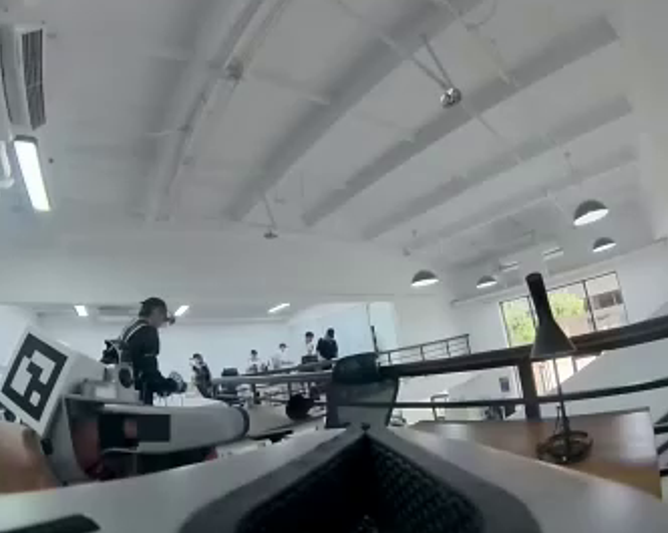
Prompt: What's the camera depth reading for the surface at [463, 252]? (Unit: feet) Number only.
Response: 23

Prompt: What is the depth value of the surface at [218, 212]? (Unit: feet) Number only.
Response: 17

Prompt: Tell me the distance from the camera to the surface at [351, 258]. (Unit: feet) Number only.
Response: 21

Prompt: Looking at this photo, what's the depth of the surface at [538, 182]? (Unit: feet) Number only.
Response: 17

Prompt: Can you measure the surface at [218, 212] to the surface at [119, 300]? (Unit: feet) Number only.
Response: 7

Prompt: Depth of the surface at [105, 155] from the viewer? (Unit: feet) Number only.
Response: 10

